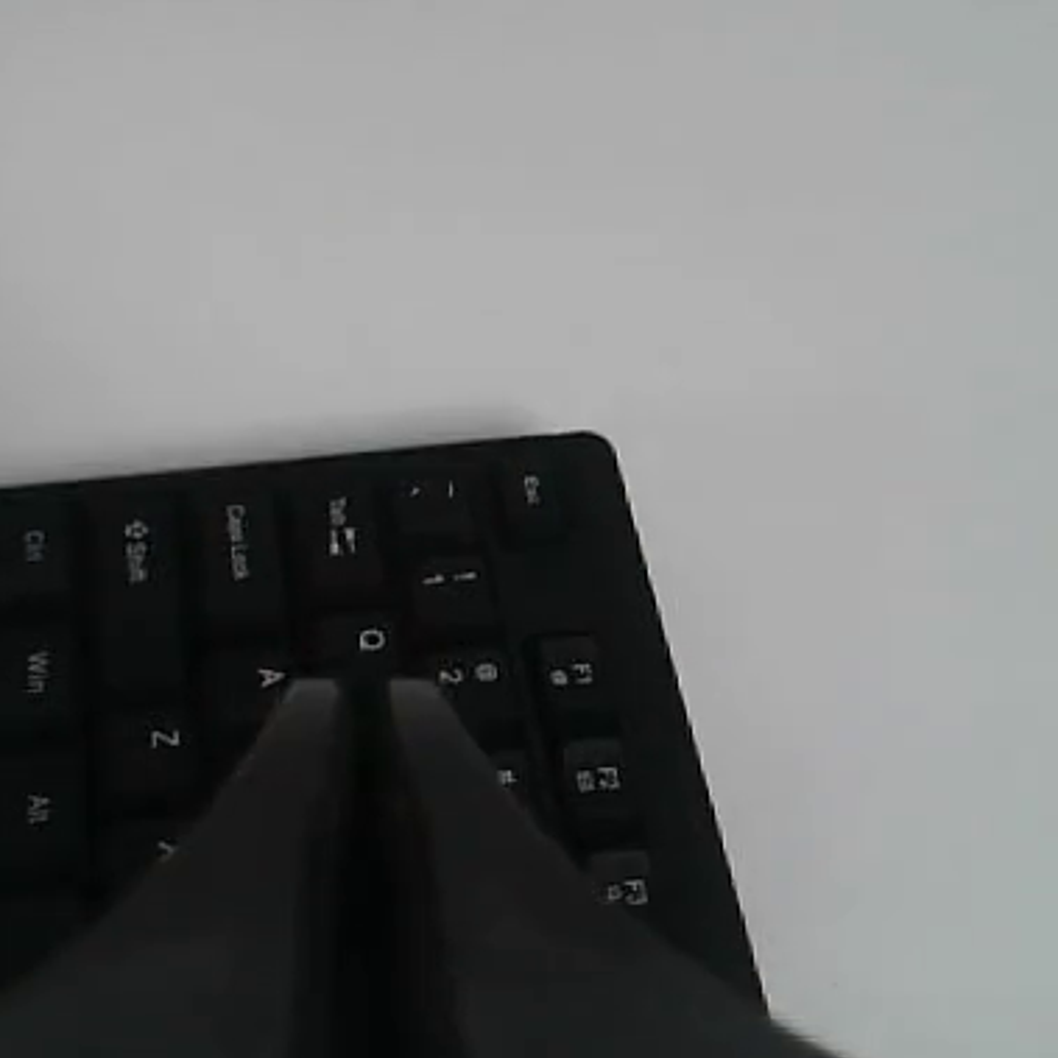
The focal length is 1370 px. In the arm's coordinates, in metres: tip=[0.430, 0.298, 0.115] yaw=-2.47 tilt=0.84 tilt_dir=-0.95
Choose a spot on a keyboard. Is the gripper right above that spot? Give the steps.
Keyboard: at (96, 637)
Spot straight below the gripper: (291, 1016)
Error right in the image ≈ -0.037 m
Error up in the image ≈ 0.061 m
Image right, in the arm's axes = (cos(yaw), sin(yaw)) = (cos(-2.47), sin(-2.47)) = (-0.783, -0.622)
Image up, in the arm's axes = (-sin(yaw), cos(yaw)) = (0.622, -0.783)
Move = error right × image right + error up × image up = -0.037 × (-0.783, -0.622) + 0.061 × (0.622, -0.783) = (0.067, -0.025) m
New position = tip + move = (0.430, 0.298) + (0.067, -0.025) = (0.497, 0.273) m
Distance to move = √(0.067² + (-0.025)²) = 0.072 m
Lined up (within 0.02 m)? 0.072 ≥ 0.02, so no
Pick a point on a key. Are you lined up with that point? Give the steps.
Key: at (32, 819)
Spot straight below the gripper: (291, 1016)
Error right in the image ≈ -0.044 m
Error up in the image ≈ 0.028 m
Image right, in the arm's axes = (cos(yaw), sin(yaw)) = (cos(-2.47), sin(-2.47)) = (-0.783, -0.622)
Image up, in the arm's axes = (-sin(yaw), cos(yaw)) = (0.622, -0.783)
Move = error right × image right + error up × image up = -0.044 × (-0.783, -0.622) + 0.028 × (0.622, -0.783) = (0.052, 0.005) m
New position = tip + move = (0.430, 0.298) + (0.052, 0.005) = (0.482, 0.303) m
Distance to move = √(0.052² + 0.005²) = 0.052 m
Lined up (within 0.02 m)? 0.052 ≥ 0.02, so no
